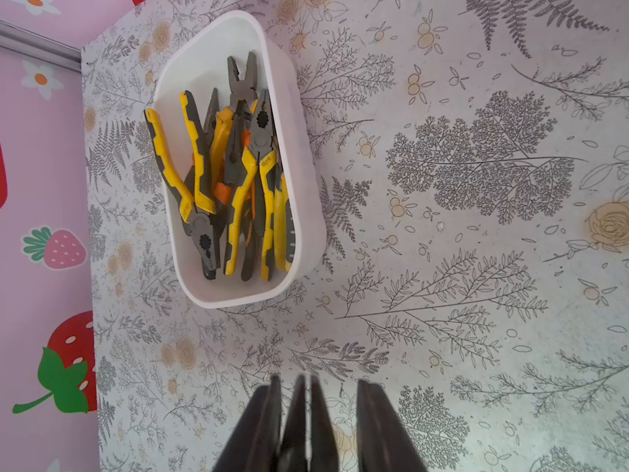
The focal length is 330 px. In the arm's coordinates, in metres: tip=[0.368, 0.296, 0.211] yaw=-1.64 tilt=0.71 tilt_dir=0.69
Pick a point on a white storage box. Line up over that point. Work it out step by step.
White storage box: at (239, 301)
Going straight down, the gripper lands at: (317, 407)
Gap right in the image ≈ -0.166 m
Gap up in the image ≈ -0.014 m (measured parallel to the ground, though from here the point appears above the landing spot)
Image right, in the arm's axes = (cos(yaw), sin(yaw)) = (cos(-1.64), sin(-1.64)) = (-0.069, -0.998)
Image up, in the arm's axes = (-sin(yaw), cos(yaw)) = (0.998, -0.069)
Move = gap right × image right + gap up × image up = -0.166 × (-0.069, -0.998) + (-0.014) × (0.998, -0.069) = (-0.003, 0.167) m
New position = tip + move = (0.368, 0.296) + (-0.003, 0.167) = (0.365, 0.463) m
Length of the move = √((-0.003)² + 0.167²) = 0.167 m
Lined up already (within 0.02 m)? 0.167 ≥ 0.02, so no
